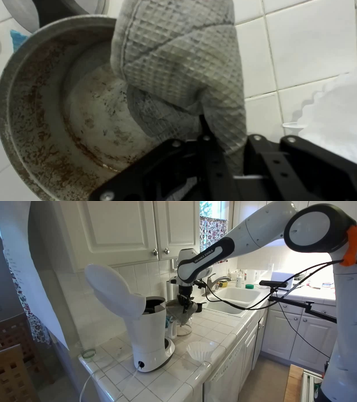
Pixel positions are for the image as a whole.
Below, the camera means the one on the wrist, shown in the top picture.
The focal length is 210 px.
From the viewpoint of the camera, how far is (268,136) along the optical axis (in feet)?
1.159

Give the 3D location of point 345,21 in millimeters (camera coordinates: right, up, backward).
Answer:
(222, 105, -286)

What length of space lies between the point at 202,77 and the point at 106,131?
140 mm

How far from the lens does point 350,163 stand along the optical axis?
104mm

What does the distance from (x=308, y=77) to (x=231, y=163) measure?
0.848 ft

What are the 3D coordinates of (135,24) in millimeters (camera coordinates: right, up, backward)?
(-21, 38, -107)

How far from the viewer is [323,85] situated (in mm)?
316

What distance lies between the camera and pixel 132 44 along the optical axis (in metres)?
0.109

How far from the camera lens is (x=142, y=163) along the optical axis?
0.339ft

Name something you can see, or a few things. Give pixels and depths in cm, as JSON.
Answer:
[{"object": "limp grey waffle-textured fabric cloth", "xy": [176, 49], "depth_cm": 10.6}]

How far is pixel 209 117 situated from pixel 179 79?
0.027 metres

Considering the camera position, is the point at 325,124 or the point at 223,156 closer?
the point at 223,156

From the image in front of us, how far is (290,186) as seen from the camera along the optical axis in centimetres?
7.9

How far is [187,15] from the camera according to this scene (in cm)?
10.6

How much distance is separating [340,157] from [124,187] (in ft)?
0.337

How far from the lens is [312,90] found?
32.0cm

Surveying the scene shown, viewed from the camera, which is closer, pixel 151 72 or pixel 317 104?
pixel 151 72

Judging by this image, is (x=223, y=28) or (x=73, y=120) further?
(x=73, y=120)
